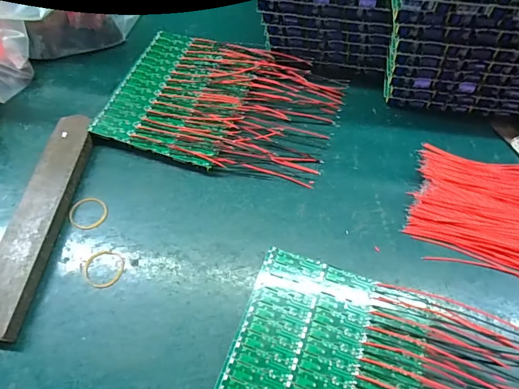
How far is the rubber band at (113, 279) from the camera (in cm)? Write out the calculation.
Endpoints: (82, 269), (124, 269)
True size ≈ 3.4 cm
Size in the image = 124 - 82 = 42 px
Focal length ≈ 380 px
Distance = focal length × true size / size in the image = 380 × 3.4 / 42 = 30.8 cm
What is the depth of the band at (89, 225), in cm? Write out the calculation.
Endpoints: (68, 213), (108, 213)
True size ≈ 3.4 cm
Size in the image = 108 - 68 = 40 px
Distance = focal length × true size / size in the image = 380 × 3.4 / 40 = 32.3 cm
